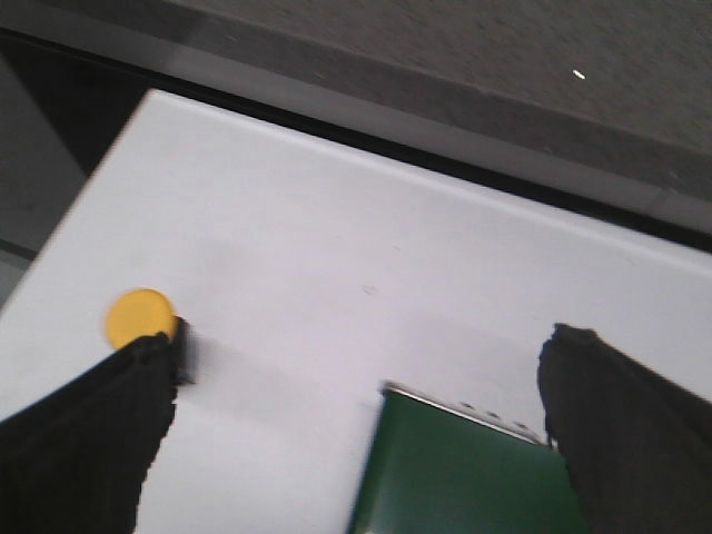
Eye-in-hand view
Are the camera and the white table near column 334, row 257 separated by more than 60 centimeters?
No
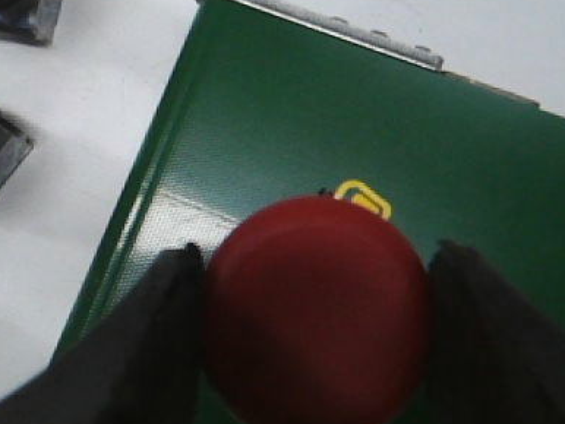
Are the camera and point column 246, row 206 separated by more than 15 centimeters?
Yes
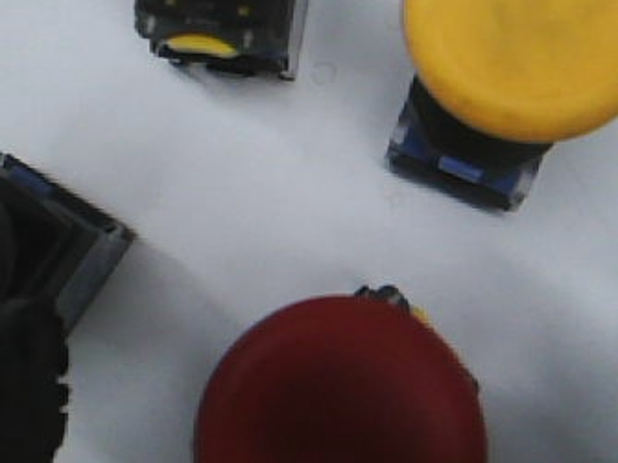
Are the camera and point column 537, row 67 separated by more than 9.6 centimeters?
Yes
